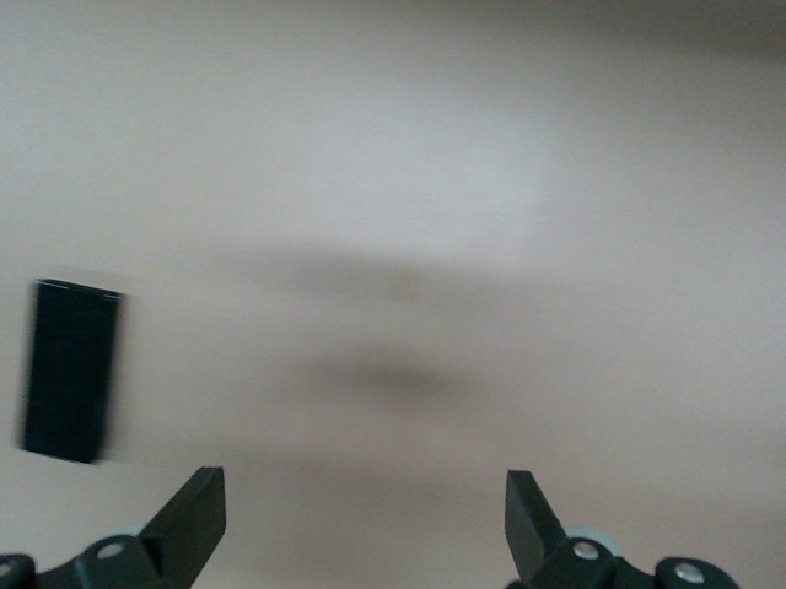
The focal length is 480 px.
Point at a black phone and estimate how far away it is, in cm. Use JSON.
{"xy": [75, 319], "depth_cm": 40.7}
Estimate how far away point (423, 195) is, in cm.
38.3
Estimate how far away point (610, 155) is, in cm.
37.2
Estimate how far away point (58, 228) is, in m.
0.400
